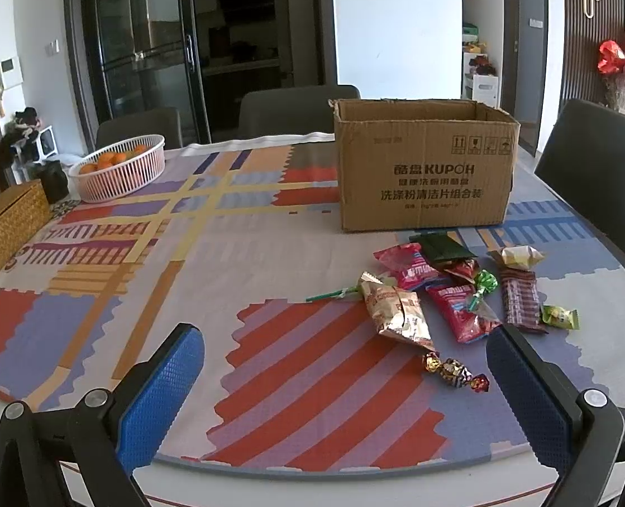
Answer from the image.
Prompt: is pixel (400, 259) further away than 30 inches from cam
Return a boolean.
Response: False

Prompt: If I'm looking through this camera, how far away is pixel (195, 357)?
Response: The camera is 10.4 centimetres from pixel (195, 357).

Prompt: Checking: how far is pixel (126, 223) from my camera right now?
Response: Somewhere near 54.8 centimetres.

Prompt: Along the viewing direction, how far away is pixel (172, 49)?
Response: It's 149.9 centimetres away.

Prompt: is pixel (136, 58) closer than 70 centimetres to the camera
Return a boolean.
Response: False

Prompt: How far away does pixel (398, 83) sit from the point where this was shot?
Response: The camera is 142.1 centimetres from pixel (398, 83).

